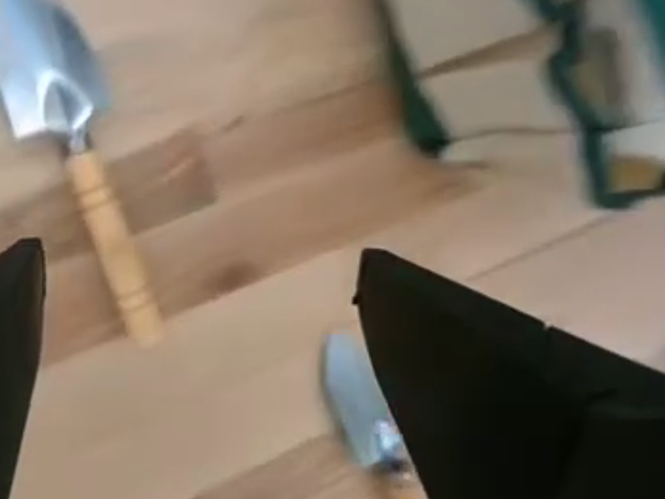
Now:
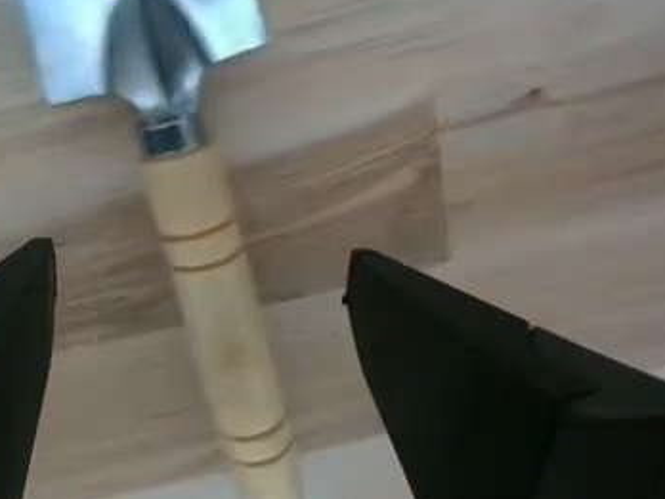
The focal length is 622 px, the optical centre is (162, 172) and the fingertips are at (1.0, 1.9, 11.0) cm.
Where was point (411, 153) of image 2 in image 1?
[189, 151]
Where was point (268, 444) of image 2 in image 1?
[140, 298]
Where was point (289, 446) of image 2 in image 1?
[155, 299]
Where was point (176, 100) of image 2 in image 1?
[76, 130]
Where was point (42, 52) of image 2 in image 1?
[12, 116]
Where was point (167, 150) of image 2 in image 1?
[74, 152]
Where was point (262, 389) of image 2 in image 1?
[133, 267]
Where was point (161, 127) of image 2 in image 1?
[71, 142]
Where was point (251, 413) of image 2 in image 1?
[129, 278]
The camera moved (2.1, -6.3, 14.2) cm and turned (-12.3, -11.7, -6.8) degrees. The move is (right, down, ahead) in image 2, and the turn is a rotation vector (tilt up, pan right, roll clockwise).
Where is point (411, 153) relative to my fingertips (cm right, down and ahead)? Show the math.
In image 1: (189, 151)
Lens distortion: small
Without the rotation = (189, 151) rotated by (12.3, 11.7, 6.8) degrees = (333, 23)
Disparity in y = 23 - 153 = -130 px
Pixels from centre = 23 - 172 = -149 px
Depth = (focal length × move down - pixels from centre × move ahead) / disparity = (622 × (-6.3) - (-149) × 14.2) / (-130) = (-3918.6 - (-2115.8)) / (-130) = -1802.8 / (-130) = 13.9 cm
Right of the camera = (x - centre x) × depth / focal length = (411 - 162) × 13.9 / 622 = 5.6 cm
Down from the camera = (y - centre y) × depth / focal length = (153 - 172) × 13.9 / 622 = -0.4 cm
From the fingertips = (right, down, depth) - fingertips = (5.6, -0.4, 13.9) - (1.0, 1.9, 11.0) = (4.6, -2.3, 2.9) cm
Between the fingers? no
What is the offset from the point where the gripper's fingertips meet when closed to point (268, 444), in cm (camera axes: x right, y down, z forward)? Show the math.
In image 1: (140, 298)
Lens distortion: small
Without the rotation = (140, 298) rotated by (12.3, 11.7, 6.8) degrees = (261, 167)
Disparity in y = 167 - 444 = -277 px
Pixels from centre = 167 - 172 = -5 px
Depth = (focal length × move down - pixels from centre × move ahead) / disparity = (622 × (-6.3) - (-5) × 14.2) / (-277) = (-3918.6 - (-71)) / (-277) = -3847.6 / (-277) = 13.9 cm
Right of the camera = (x - centre x) × depth / focal length = (268 - 162) × 13.9 / 622 = 2.4 cm
Down from the camera = (y - centre y) × depth / focal length = (444 - 172) × 13.9 / 622 = 6.1 cm
From the fingertips = (right, down, depth) - fingertips = (2.4, 6.1, 13.9) - (1.0, 1.9, 11.0) = (1.4, 4.2, 2.9) cm
Between the fingers? no
